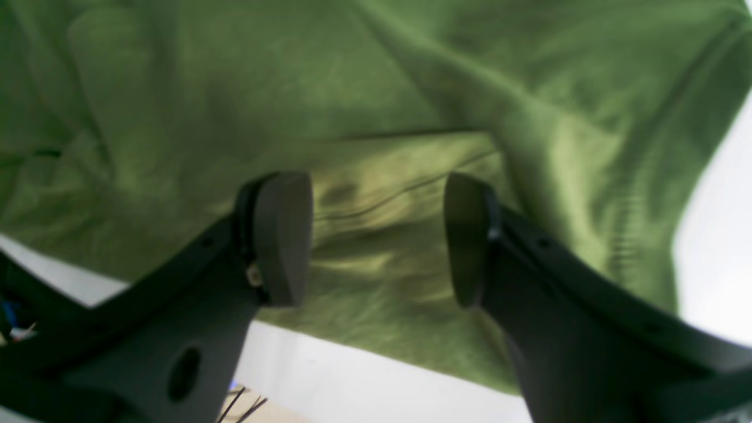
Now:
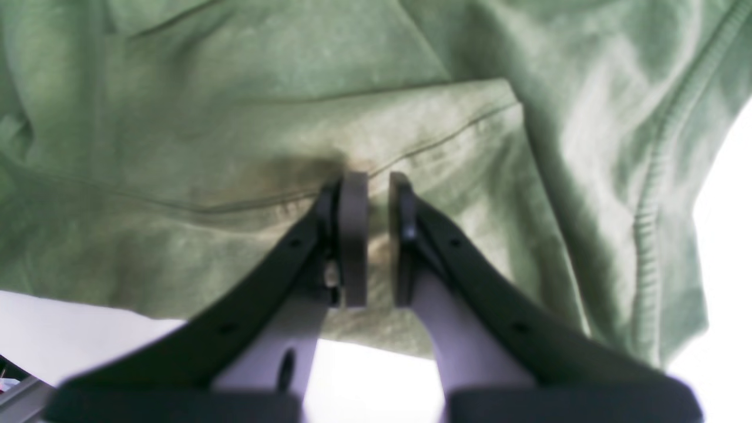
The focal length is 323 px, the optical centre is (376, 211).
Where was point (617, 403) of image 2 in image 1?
on the gripper
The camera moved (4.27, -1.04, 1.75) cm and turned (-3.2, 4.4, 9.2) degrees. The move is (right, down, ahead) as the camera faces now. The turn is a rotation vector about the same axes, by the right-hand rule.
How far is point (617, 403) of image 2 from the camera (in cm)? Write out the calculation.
Same point in image 1: it moves with the camera, so can't triangulate
Depth by eye ≈ 3.9 cm
